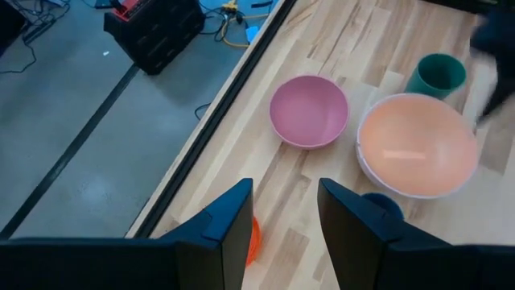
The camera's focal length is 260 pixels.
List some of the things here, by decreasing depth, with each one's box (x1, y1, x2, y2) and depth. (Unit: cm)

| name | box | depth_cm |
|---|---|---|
| black cable | [0, 0, 70, 75] | 196.6 |
| black plastic crate | [104, 0, 205, 75] | 143.6 |
| pink bowl | [270, 76, 349, 149] | 55.8 |
| orange plastic object | [357, 93, 478, 198] | 49.1 |

